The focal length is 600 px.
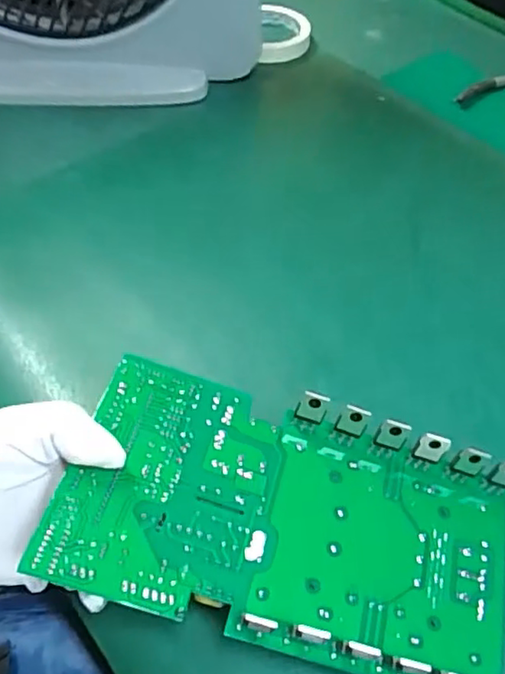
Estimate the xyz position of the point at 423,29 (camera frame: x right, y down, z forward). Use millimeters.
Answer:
(201, -353, 730)

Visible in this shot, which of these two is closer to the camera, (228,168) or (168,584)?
(168,584)

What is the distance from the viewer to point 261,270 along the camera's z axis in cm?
49.5

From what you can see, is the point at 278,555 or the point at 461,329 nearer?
the point at 278,555

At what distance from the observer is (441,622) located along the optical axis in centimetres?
28.0

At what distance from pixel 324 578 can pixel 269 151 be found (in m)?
0.41

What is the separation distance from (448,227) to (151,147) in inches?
11.04

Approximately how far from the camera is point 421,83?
659 millimetres

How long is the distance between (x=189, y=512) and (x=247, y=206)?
0.31 m

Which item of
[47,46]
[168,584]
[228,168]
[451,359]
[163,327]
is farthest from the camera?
[47,46]

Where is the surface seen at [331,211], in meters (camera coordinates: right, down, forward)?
(0.067, -0.102, 0.510)

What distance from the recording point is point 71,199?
53.5cm

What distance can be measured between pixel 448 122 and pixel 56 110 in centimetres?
38.3

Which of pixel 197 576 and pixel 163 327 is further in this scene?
pixel 163 327

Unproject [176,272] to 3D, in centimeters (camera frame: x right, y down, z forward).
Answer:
(-6.0, -4.9, 49.8)

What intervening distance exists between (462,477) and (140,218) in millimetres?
337

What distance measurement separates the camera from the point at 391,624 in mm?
276

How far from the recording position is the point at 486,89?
0.65m

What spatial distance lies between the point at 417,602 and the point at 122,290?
0.32 meters

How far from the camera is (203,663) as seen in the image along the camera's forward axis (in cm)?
28.9

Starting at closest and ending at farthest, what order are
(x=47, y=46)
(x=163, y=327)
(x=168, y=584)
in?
(x=168, y=584) < (x=163, y=327) < (x=47, y=46)

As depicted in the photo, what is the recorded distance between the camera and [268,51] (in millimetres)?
683

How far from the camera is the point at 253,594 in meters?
0.27
